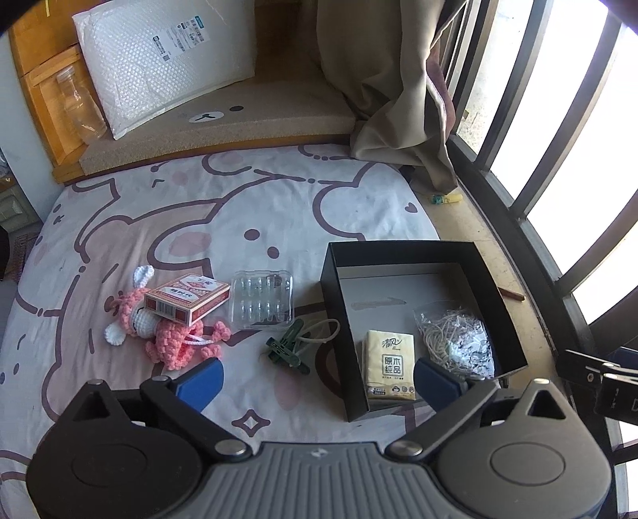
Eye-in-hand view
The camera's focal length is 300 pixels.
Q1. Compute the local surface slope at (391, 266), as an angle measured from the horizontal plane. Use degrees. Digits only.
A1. 83

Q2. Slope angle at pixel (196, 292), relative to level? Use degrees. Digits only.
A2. 39

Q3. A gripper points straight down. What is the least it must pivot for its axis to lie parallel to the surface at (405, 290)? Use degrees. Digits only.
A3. 88

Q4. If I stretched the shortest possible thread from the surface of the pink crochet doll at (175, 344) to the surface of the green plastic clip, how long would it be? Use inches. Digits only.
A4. 1.6

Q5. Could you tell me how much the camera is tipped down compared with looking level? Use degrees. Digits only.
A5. 52

